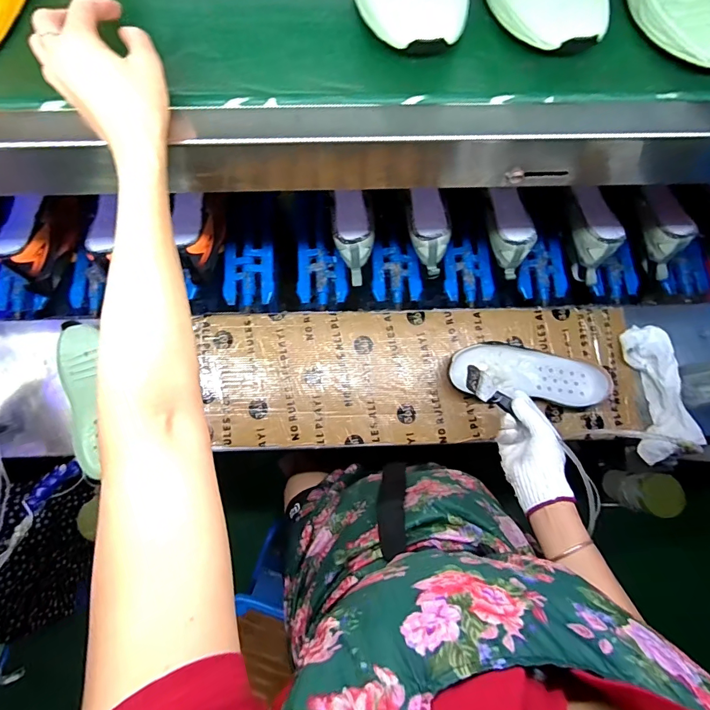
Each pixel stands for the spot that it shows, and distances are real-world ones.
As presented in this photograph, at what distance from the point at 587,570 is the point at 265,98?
58.7cm

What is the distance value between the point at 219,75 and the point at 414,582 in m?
0.46

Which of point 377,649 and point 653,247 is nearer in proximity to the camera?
point 377,649

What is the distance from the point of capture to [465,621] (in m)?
0.24

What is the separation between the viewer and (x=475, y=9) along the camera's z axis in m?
0.41

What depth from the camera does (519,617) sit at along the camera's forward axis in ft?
0.80

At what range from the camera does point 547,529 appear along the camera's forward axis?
19.56 inches

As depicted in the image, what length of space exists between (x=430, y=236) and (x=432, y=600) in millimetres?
566

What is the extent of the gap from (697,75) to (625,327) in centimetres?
42.5

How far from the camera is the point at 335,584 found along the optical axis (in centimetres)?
44.5

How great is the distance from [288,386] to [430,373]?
0.25 m

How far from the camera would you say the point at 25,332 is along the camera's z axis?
721 millimetres

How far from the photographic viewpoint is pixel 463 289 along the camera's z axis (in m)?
0.79

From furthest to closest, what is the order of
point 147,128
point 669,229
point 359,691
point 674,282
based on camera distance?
point 674,282 > point 669,229 > point 147,128 > point 359,691

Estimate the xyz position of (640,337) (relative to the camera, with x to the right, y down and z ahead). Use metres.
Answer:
(0.483, -0.029, 0.709)

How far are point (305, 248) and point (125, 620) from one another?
0.67 m

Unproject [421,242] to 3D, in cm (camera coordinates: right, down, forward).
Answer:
(11.1, -18.9, 70.5)

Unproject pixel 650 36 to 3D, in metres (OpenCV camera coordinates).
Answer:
(0.279, -0.301, 0.397)

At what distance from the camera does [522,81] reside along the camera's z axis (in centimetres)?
40.7

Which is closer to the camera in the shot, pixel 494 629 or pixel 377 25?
pixel 494 629

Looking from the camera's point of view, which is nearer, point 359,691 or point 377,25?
point 359,691

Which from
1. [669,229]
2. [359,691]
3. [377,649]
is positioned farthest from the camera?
[669,229]

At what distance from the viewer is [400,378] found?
72.0 centimetres
